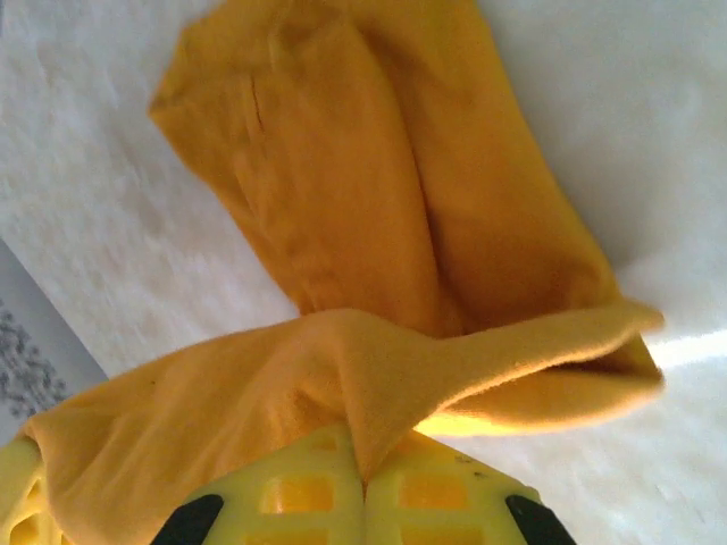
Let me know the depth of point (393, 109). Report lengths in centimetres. Approximately 20.8 centimetres.
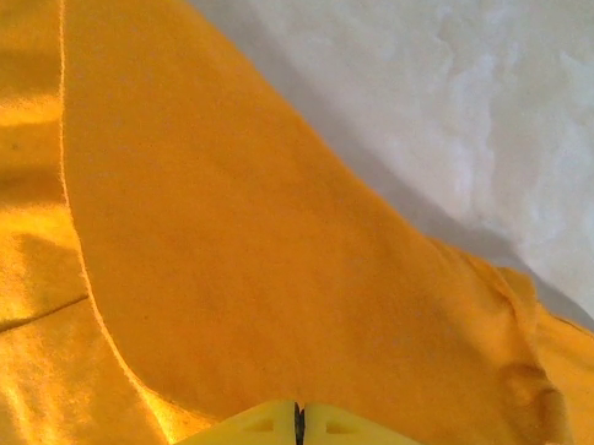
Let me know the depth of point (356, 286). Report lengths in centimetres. Approximately 18.7 centimetres.
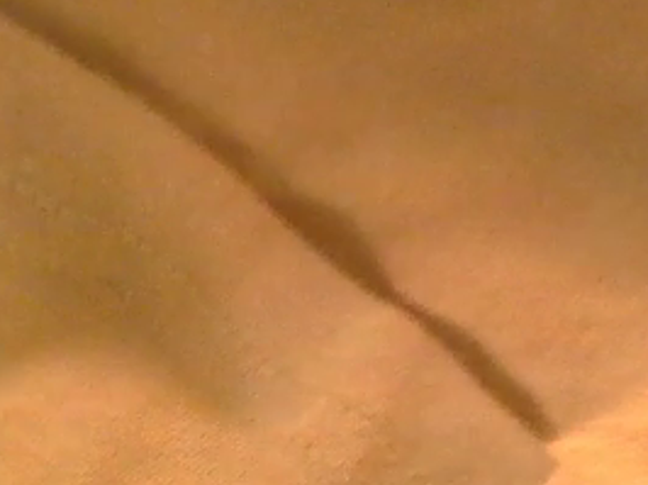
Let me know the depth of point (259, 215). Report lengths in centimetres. Approximately 10.8 centimetres.
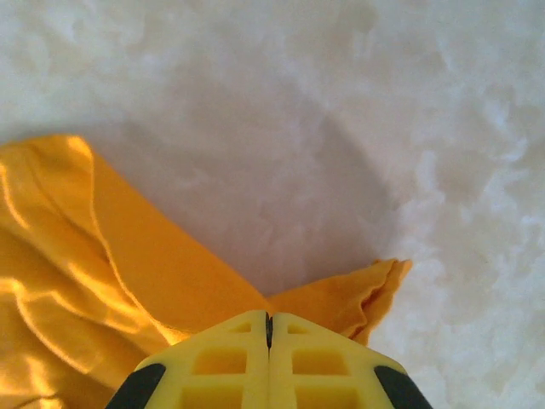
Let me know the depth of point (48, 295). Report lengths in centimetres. Approximately 15.9 centimetres.
